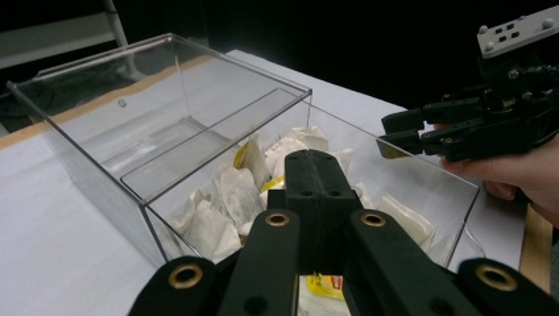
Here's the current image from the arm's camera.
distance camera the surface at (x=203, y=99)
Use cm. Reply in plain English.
I'd estimate 34.0 cm.
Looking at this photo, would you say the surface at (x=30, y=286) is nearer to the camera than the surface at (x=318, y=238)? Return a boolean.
False
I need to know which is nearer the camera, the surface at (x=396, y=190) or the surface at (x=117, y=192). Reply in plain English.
Closer: the surface at (x=117, y=192)
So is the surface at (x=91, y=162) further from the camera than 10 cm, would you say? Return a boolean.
True
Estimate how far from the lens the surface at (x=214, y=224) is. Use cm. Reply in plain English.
Its depth is about 18.9 cm.
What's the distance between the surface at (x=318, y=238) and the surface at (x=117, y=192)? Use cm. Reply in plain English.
Estimated: 13.4 cm.
